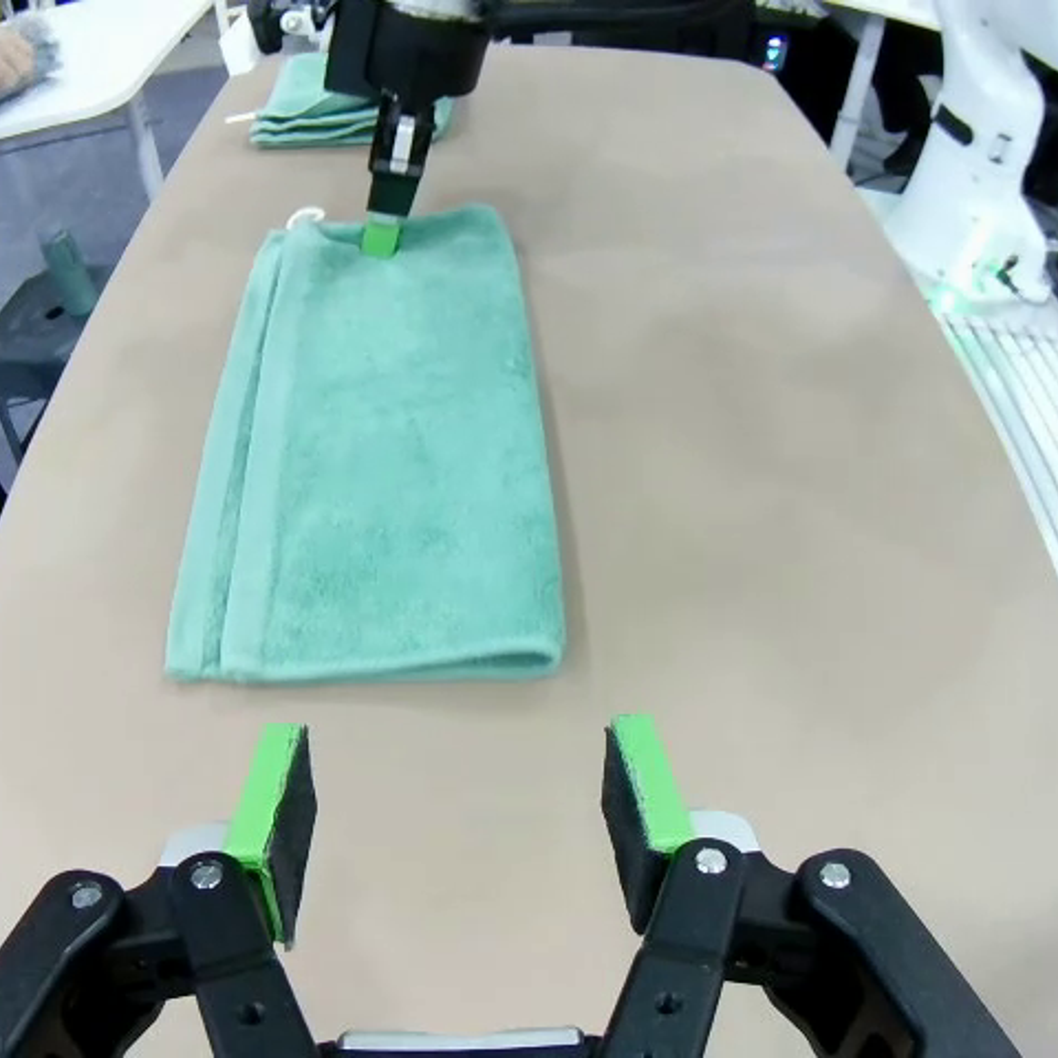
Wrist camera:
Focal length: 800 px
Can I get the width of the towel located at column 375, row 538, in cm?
Somewhere near 18.3 centimeters.

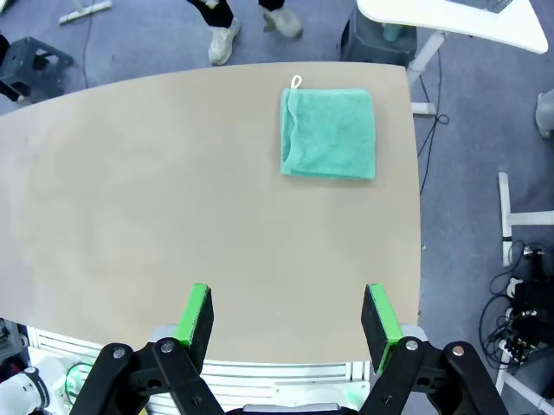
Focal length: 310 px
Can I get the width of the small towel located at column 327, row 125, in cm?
Somewhere near 17.4 centimeters.

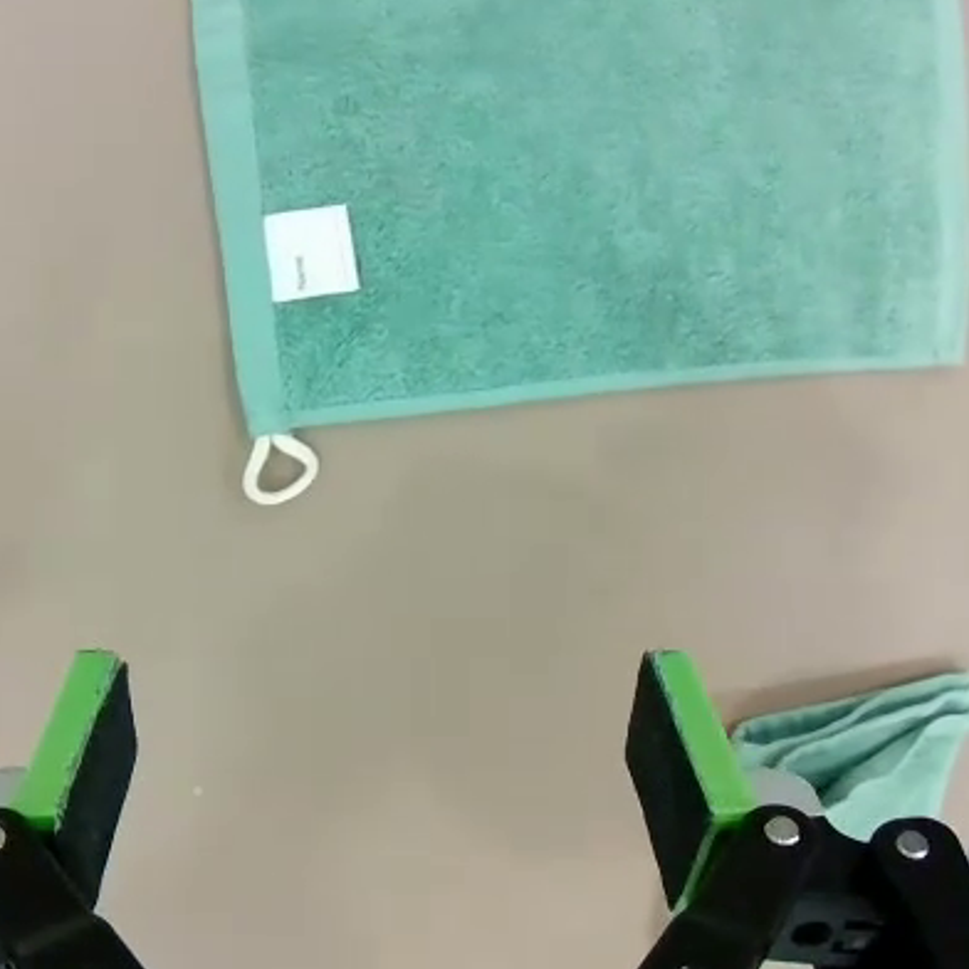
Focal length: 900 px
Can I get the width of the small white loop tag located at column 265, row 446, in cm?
Somewhere near 2.8 centimeters.

